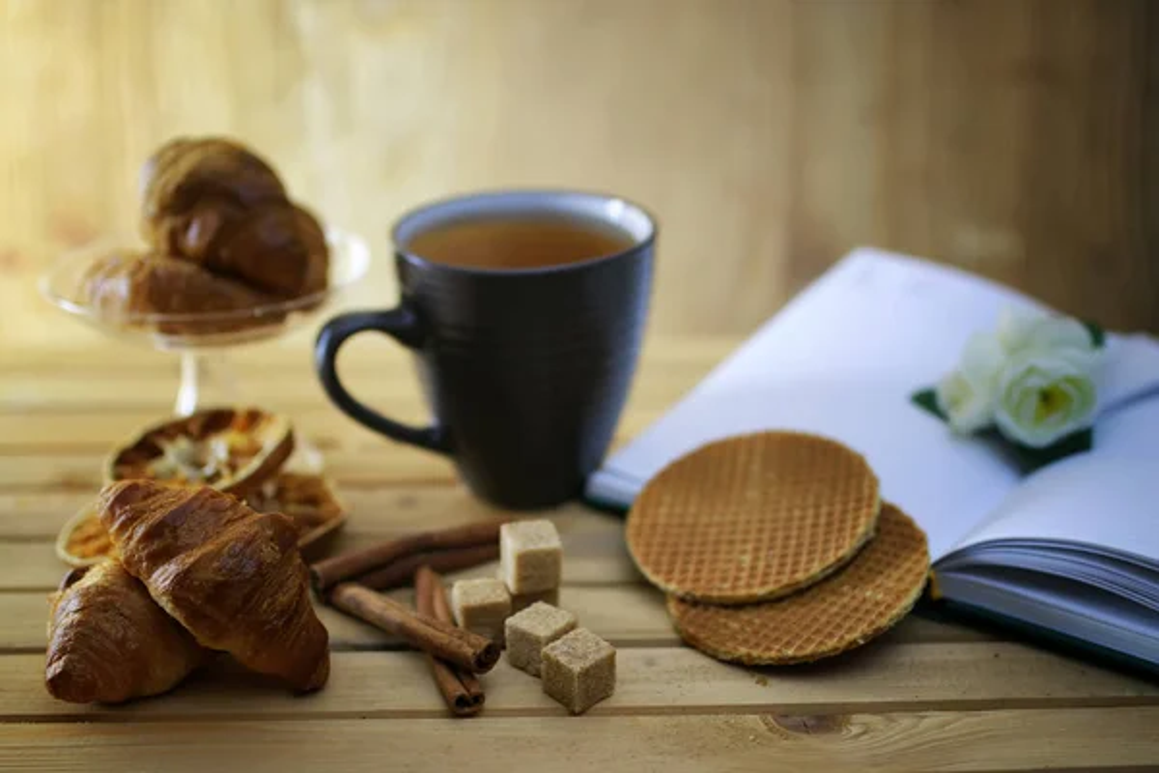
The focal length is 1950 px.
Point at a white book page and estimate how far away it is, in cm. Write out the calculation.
Position in the image: (852, 389)
Endpoints: (593, 478), (1038, 308)
Size in pixels = sqrt((1038 - 593)^2 + (478 - 308)^2) = 476 px
Actual size ≈ 18.3 cm
Depth = focal length * actual size / size in pixels = 1950 * 18.3 / 476 = 75.0 cm
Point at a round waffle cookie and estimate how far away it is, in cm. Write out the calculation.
Position in the image: (819, 605)
Endpoints: (700, 650), (928, 563)
Size in pixels = sqrt((928 - 700)^2 + (650 - 563)^2) = 244 px
Actual size ≈ 7.7 cm
Depth = focal length * actual size / size in pixels = 1950 * 7.7 / 244 = 61.5 cm
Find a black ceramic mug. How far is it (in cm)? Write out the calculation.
Position in the image: (512, 346)
Endpoints: (443, 451), (613, 200)
Size in pixels = sqrt((613 - 443)^2 + (451 - 200)^2) = 303 px
Actual size ≈ 10.5 cm
Depth = focal length * actual size / size in pixels = 1950 * 10.5 / 303 = 67.6 cm
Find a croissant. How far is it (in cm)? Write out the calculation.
Position in the image: (223, 574)
Endpoints: (111, 484), (329, 667)
Size in pixels = sqrt((329 - 111)^2 + (667 - 484)^2) = 285 px
Actual size ≈ 8.4 cm
Depth = focal length * actual size / size in pixels = 1950 * 8.4 / 285 = 57.5 cm
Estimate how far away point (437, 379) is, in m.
0.687
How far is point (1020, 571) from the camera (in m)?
0.620
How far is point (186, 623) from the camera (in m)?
0.571
